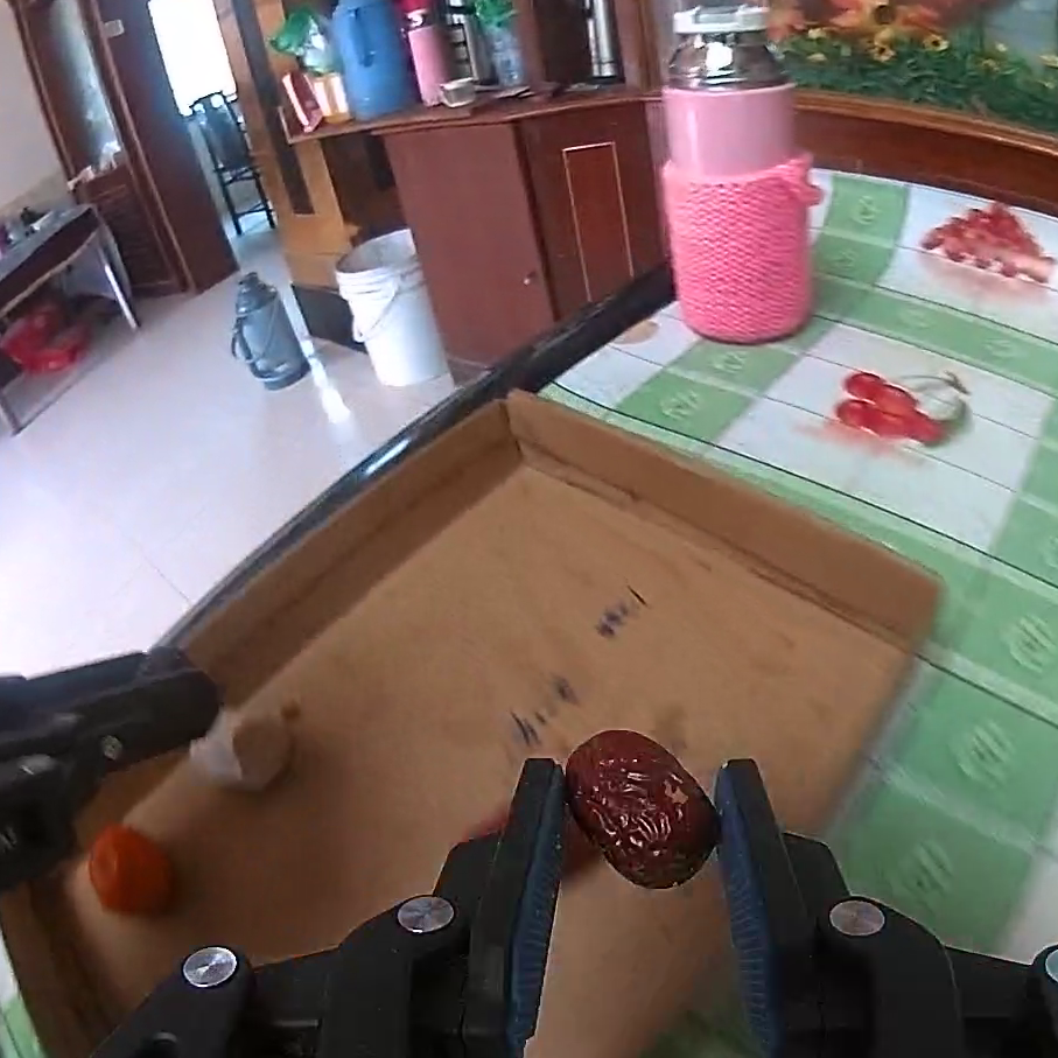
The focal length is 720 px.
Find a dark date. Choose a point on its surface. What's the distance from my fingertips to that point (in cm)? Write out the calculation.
Where the fingertips would meet: pixel (637, 792), depth: about 12.9 cm
Dark date: pixel (639, 807), depth: about 11.2 cm
Ahead = object depth - fingertip depth = 11.2 - 12.9 = -1.7 cm
Right of the fingertips: about 0.0 cm
Down from the fingertips: about -0.2 cm
Total distance = sqrt(ahead^2 + right^2 + down^2) = sqrt((-1.7)^2 + 0.0^2 + (-0.2)^2) = 1.7 cm
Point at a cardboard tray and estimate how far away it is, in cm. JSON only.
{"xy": [542, 581], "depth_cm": 27.2}
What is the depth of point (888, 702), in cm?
22.2
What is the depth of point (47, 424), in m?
2.252
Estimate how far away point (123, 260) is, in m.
2.864
